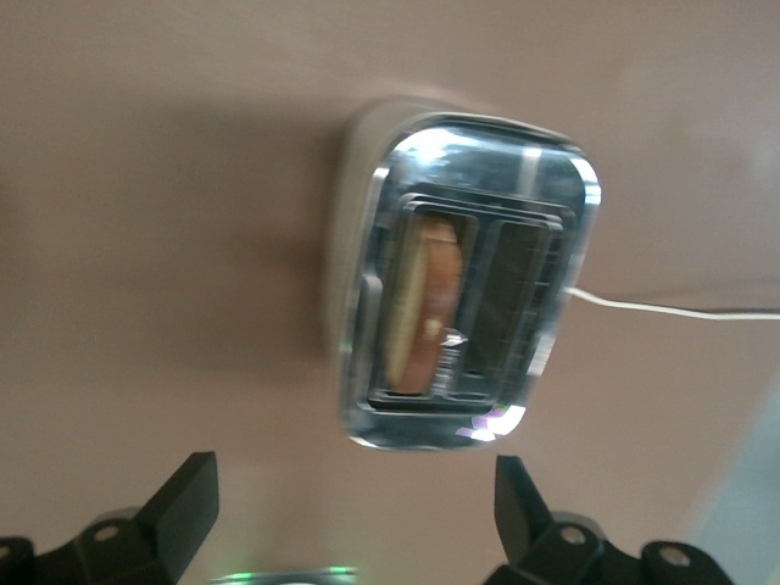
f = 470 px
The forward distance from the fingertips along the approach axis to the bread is one hundred sixteen millimetres.
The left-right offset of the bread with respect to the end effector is twenty-nine millimetres right.
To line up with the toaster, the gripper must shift right.
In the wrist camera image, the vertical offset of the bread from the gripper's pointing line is forty millimetres up.
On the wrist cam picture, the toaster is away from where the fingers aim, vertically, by fifty-one millimetres up.
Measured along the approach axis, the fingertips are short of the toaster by one hundred fifty-nine millimetres.
